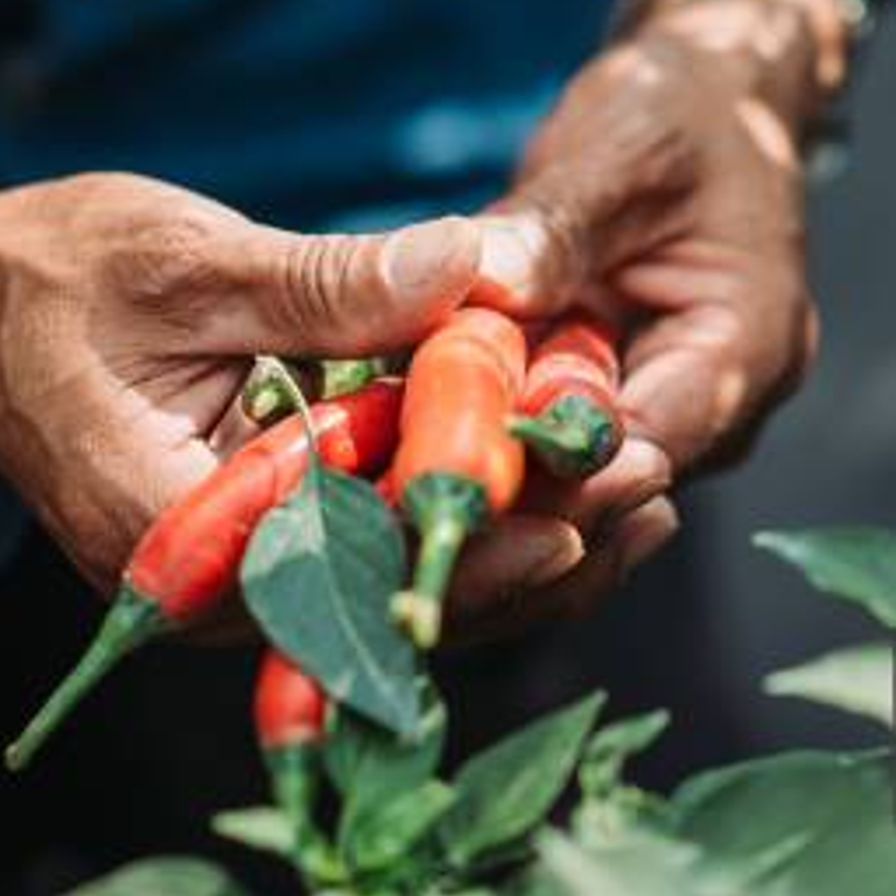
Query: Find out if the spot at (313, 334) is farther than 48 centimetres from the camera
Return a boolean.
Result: true
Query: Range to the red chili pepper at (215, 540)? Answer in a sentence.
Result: Seen from the camera, the red chili pepper at (215, 540) lies at a depth of 62.4 centimetres.
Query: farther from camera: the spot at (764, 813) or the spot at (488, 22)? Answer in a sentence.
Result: Comparing how far the spot at (764, 813) and the spot at (488, 22) are from the camera, the farther is the spot at (488, 22).
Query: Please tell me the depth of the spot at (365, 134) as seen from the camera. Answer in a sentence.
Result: The distance from the camera to the spot at (365, 134) comes out to 86.4 centimetres.
